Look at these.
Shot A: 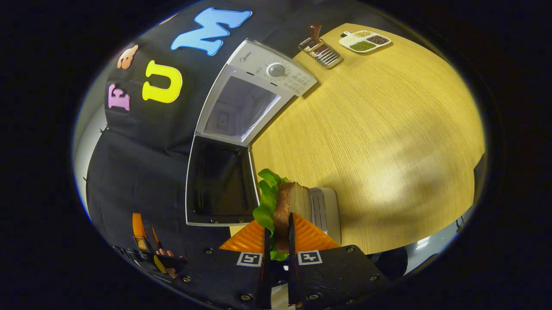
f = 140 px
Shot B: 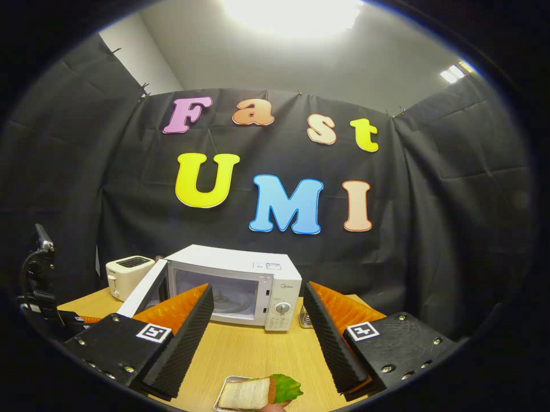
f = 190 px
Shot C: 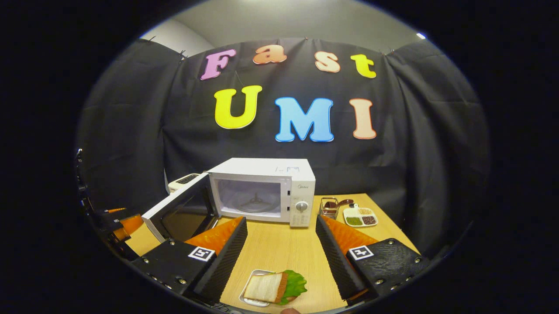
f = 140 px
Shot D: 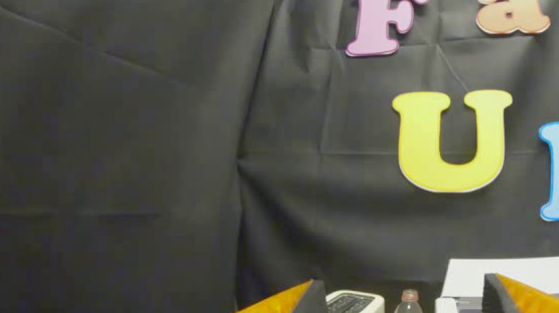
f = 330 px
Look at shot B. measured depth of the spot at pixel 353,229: 90.0 centimetres
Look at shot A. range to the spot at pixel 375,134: 21.0 centimetres
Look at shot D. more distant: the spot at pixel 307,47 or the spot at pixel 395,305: the spot at pixel 307,47
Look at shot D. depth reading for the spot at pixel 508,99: 71.7 centimetres
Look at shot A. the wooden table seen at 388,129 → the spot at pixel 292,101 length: 32.0 centimetres
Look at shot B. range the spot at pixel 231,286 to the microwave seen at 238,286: 2.1 centimetres
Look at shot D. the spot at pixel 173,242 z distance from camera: 81.1 centimetres
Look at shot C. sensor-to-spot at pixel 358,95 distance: 73.9 centimetres
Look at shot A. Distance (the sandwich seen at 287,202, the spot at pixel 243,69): 33.6 centimetres
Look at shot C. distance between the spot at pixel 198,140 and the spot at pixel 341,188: 100.0 centimetres
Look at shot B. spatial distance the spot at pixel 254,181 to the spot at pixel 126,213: 71.7 centimetres
